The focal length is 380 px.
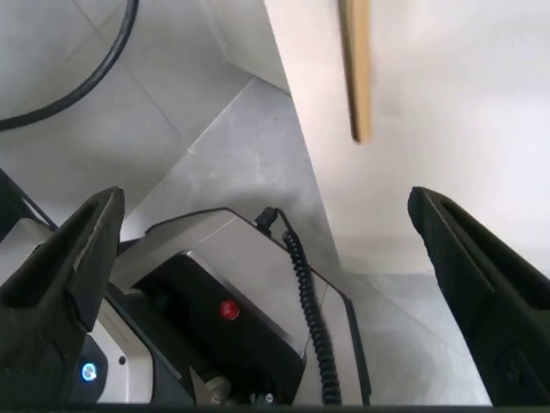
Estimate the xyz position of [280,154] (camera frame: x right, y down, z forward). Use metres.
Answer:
(0.010, -0.118, 0.851)

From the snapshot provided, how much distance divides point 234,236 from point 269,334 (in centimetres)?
16.1

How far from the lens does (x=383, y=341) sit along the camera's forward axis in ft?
2.225

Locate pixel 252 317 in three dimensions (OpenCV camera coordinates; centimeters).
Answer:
(-3.4, 16.5, 56.1)

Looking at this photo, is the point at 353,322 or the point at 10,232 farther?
the point at 353,322

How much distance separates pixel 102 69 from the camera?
695 millimetres

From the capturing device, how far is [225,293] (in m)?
0.579

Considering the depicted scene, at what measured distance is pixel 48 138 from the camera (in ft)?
2.303

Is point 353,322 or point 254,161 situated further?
point 254,161

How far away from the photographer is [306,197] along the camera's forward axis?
2.672 feet

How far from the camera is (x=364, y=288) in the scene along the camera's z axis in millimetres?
721

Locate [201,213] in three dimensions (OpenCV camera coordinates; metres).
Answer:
(-0.129, 0.013, 0.642)

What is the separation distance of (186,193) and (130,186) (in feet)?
0.471

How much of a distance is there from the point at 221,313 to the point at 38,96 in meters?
0.509

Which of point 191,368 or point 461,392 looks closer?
point 191,368

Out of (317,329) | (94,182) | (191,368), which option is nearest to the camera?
(191,368)

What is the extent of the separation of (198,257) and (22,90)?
430 mm

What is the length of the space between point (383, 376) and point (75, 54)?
2.592 feet

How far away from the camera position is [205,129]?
964 millimetres

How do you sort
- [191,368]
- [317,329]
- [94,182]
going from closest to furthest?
[191,368] → [317,329] → [94,182]

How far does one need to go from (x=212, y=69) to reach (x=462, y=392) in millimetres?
816

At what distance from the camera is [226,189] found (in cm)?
89.1

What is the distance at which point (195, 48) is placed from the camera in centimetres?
83.2
